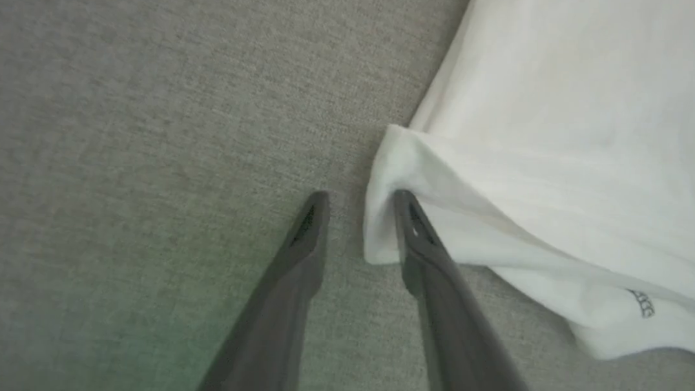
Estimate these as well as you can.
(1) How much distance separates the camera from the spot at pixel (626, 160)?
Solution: 15.1 centimeters
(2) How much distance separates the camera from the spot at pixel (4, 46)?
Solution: 9.4 centimeters
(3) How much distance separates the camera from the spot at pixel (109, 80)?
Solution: 10.3 centimeters
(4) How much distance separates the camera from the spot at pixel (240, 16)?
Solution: 11.6 centimeters
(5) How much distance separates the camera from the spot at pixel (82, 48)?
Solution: 10.0 centimeters
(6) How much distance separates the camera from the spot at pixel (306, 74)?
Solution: 12.2 centimeters
